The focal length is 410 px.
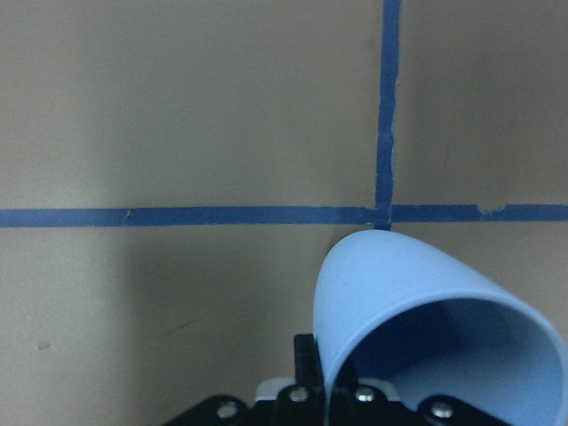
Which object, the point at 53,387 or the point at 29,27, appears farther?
the point at 53,387

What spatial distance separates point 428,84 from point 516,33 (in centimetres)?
5.4

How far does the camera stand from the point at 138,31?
21.1 cm

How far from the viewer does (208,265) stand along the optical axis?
9.04 inches

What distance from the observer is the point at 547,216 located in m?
0.235

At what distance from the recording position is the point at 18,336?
23.0 cm

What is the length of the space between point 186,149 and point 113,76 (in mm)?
52

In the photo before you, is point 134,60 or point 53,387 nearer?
point 134,60

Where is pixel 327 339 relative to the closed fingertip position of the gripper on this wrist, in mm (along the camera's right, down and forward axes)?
(2, -14, -16)

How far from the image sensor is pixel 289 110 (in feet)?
0.723

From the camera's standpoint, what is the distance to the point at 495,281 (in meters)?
0.239

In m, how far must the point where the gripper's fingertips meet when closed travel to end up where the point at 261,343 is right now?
0.083

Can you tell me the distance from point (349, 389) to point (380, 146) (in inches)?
5.61

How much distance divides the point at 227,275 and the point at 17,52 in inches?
6.24

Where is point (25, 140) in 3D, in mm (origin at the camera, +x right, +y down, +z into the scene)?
(-137, -39, 216)

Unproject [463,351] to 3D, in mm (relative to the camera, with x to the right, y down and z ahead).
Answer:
(78, 60, 180)

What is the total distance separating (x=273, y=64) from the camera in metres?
0.217

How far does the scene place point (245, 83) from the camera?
0.217 metres

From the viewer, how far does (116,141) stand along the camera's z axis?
21.8 cm

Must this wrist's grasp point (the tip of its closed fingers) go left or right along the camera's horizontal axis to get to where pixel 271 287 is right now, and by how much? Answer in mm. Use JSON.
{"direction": "left", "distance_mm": 21}

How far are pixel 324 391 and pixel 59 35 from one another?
21.1 centimetres

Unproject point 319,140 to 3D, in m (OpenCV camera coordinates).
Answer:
(0.018, -0.040, 0.223)

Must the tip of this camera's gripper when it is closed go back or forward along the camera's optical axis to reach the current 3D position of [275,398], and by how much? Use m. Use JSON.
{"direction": "back", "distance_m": 0.042}

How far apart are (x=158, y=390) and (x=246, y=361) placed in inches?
2.10
